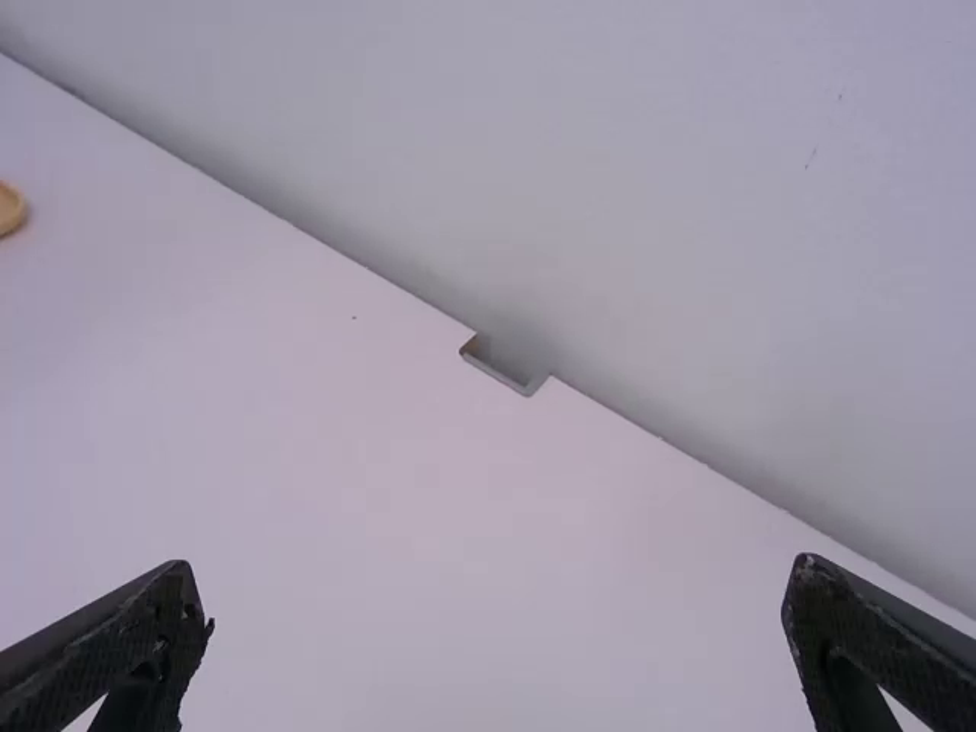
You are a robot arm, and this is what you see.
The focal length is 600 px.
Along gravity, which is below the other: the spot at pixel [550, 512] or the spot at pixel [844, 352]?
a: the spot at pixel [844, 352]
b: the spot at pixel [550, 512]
b: the spot at pixel [550, 512]
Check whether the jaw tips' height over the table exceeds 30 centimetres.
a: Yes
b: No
b: No
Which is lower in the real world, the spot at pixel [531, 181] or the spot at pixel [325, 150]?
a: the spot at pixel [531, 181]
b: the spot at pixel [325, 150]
b: the spot at pixel [325, 150]
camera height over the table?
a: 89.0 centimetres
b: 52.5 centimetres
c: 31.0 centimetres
c: 31.0 centimetres
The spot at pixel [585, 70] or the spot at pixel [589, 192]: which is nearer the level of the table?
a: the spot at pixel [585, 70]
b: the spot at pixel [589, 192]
b: the spot at pixel [589, 192]
